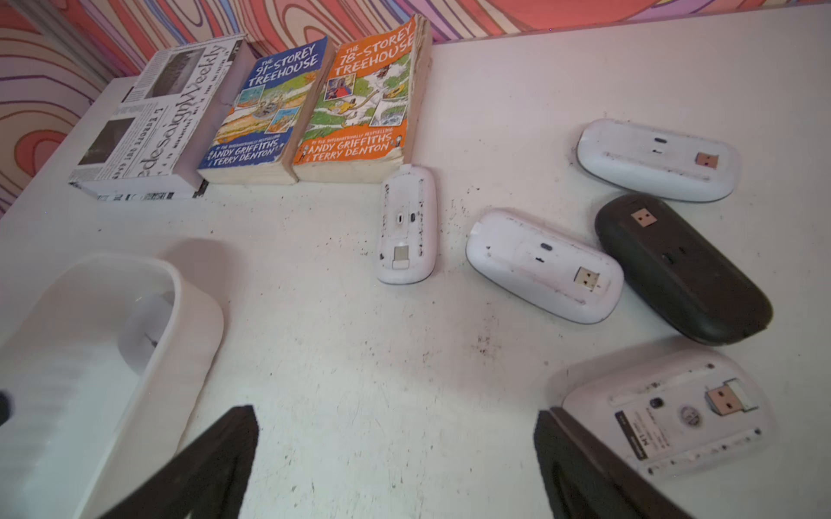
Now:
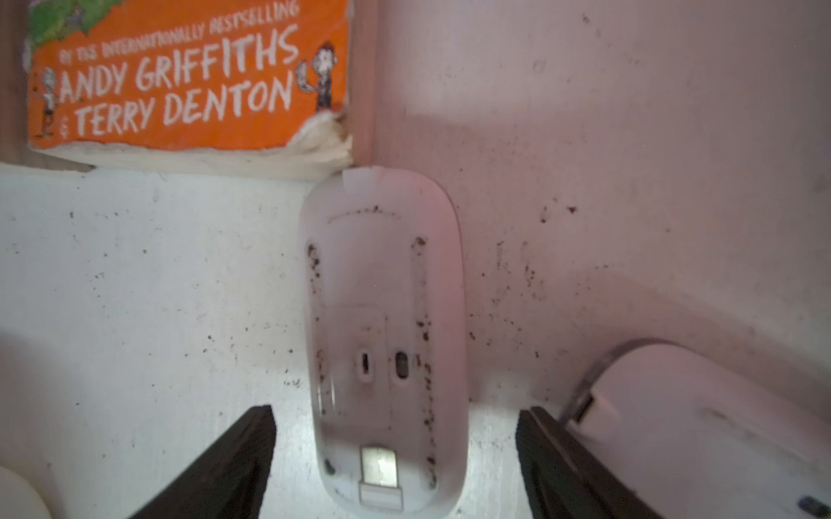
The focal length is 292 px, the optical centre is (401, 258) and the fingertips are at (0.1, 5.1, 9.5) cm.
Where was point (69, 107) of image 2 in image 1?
[311, 154]
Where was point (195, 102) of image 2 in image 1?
[356, 150]
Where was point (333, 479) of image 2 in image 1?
[382, 261]
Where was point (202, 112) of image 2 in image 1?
[358, 152]
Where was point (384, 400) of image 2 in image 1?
[405, 228]
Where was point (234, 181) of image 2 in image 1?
[353, 184]
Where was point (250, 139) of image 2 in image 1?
[373, 156]
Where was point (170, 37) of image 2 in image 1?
[351, 137]
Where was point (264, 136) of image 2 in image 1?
[377, 155]
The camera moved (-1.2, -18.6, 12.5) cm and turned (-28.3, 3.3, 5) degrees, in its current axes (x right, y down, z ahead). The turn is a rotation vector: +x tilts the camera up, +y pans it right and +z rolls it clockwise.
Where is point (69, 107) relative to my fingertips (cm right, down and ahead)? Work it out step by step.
In image 1: (311, 154)
Lens distortion: small, but non-square pixels can throw off triangulation
Depth by eye ≈ 10.4 cm
Right of the camera ≈ -11.9 cm
Down from the camera ≈ -5.1 cm
Offset = (right, down, depth) - fingertips = (-11.9, -5.1, 10.4) - (0.1, 5.1, 9.5) = (-12.0, -10.2, 0.9) cm
Is that point where the fingertips would close? no
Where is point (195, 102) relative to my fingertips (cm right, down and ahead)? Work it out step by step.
In image 1: (356, 150)
Lens distortion: small, but non-square pixels can throw off triangulation
Depth by eye ≈ 9.1 cm
Right of the camera ≈ -6.4 cm
Down from the camera ≈ -4.5 cm
Offset = (right, down, depth) - fingertips = (-6.4, -4.5, 9.1) - (0.1, 5.1, 9.5) = (-6.5, -9.6, -0.4) cm
Is that point where the fingertips would close? no
